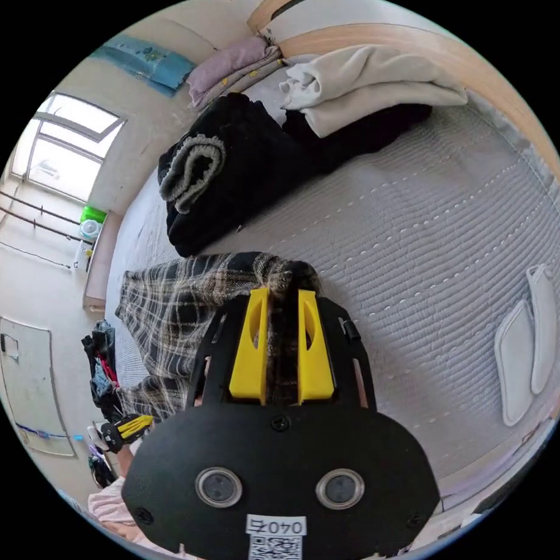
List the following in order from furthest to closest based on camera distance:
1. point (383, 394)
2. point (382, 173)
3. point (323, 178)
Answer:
point (323, 178), point (382, 173), point (383, 394)

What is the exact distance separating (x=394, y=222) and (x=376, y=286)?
78 mm

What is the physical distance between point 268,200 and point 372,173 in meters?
0.157

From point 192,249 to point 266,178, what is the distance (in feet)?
0.670

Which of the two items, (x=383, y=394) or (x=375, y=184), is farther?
(x=375, y=184)

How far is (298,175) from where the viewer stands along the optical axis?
8.64 inches

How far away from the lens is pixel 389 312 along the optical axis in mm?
149

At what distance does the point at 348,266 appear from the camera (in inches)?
7.21

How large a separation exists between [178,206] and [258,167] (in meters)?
0.144

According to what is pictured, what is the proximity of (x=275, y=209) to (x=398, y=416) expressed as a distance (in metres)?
0.314

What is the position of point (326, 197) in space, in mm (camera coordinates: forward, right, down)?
(218, 64, -115)

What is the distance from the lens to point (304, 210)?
232 mm

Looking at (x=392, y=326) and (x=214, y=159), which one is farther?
(x=214, y=159)

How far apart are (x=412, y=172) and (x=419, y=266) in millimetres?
134

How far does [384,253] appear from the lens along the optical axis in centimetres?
16.4

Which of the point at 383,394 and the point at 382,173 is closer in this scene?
the point at 383,394

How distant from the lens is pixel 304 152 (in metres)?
0.199

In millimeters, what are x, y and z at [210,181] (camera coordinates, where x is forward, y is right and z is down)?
(227, -105, -150)

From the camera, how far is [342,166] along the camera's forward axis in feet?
0.708

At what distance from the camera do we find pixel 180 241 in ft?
0.991

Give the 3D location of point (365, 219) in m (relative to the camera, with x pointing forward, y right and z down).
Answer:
(0.184, 0.102, -0.073)

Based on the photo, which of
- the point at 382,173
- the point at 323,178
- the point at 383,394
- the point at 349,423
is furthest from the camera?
the point at 323,178

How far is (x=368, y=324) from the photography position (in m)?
0.156
